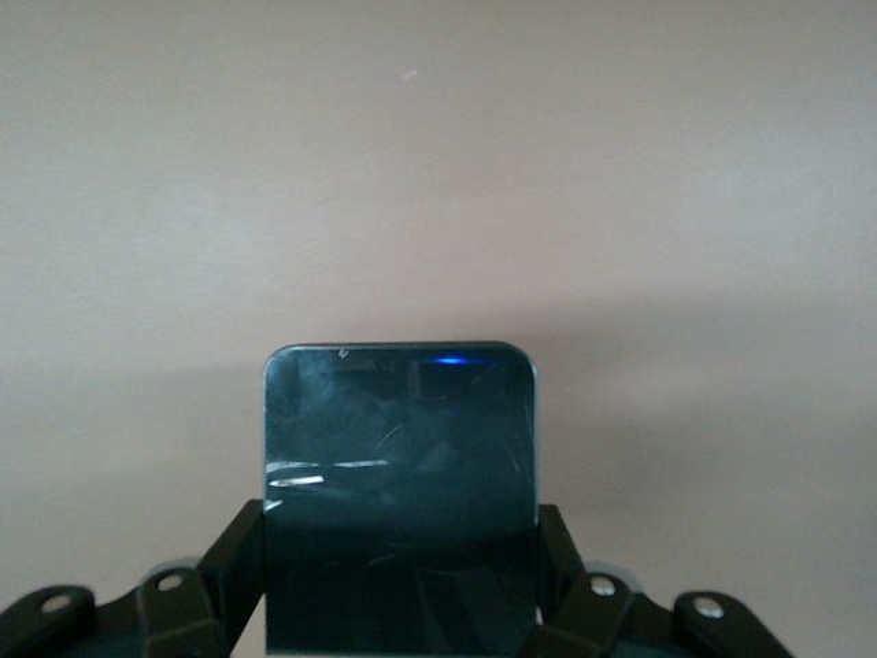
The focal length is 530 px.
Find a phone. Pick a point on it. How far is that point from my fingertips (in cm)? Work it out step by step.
Where the fingertips would meet: pixel (407, 524), depth ≈ 16.4 cm
Phone: pixel (403, 510), depth ≈ 14.2 cm
Ahead = object depth - fingertip depth = 14.2 - 16.4 = -2.2 cm
Right of the fingertips ≈ 0.1 cm
Down from the fingertips ≈ -1.2 cm
Distance = √(ahead² + right² + down²) = √((-2.2)² + 0.1² + (-1.2)²) = 2.5 cm
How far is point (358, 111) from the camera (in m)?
0.245
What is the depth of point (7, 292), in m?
0.247
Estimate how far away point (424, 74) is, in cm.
24.4
